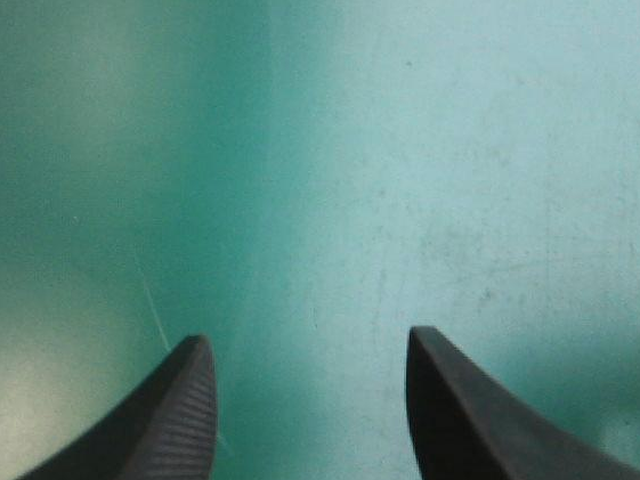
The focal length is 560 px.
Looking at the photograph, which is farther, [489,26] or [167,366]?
[489,26]

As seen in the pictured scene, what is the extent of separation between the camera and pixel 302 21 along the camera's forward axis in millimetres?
336

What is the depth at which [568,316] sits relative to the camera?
0.312 meters

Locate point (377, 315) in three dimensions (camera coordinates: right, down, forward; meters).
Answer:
(0.030, 0.040, 0.300)

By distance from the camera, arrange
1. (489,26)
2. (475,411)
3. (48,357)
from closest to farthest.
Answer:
(475,411), (48,357), (489,26)

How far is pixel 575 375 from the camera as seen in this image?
0.305 m

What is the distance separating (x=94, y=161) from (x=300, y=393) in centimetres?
16.5

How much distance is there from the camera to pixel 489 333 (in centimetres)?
30.5

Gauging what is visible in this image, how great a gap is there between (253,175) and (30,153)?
0.119 metres

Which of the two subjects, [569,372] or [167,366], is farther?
[569,372]

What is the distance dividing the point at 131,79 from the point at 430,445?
27.8 centimetres

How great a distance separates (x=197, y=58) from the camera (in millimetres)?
323

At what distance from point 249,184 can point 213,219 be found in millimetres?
28

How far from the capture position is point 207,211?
0.993ft

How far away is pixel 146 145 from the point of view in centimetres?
30.8

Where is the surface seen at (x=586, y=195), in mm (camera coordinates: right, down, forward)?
(153, -26, 331)

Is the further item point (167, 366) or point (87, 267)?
point (87, 267)

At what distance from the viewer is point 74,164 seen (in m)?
0.300

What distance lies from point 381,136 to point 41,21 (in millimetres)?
205

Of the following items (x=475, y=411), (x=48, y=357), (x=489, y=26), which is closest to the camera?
(x=475, y=411)

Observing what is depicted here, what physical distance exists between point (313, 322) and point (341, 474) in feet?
0.244

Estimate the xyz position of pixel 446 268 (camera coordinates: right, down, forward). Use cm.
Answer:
(6.9, 1.5, 31.1)

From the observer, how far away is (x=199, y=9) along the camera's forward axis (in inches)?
13.02
